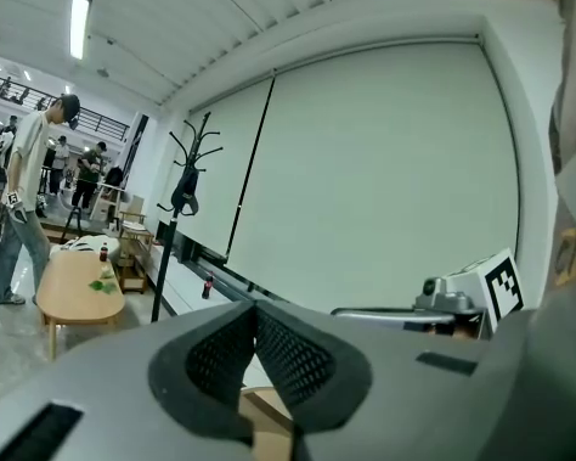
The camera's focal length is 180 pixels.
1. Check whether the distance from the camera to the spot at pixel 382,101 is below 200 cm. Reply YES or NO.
YES.
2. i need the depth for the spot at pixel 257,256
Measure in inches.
51.5 in.
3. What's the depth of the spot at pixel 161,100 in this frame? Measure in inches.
94.7 in.
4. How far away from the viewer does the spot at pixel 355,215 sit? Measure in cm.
100.5 cm.
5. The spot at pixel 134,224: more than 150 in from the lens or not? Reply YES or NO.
NO.
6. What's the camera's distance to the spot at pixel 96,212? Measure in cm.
237.6 cm.
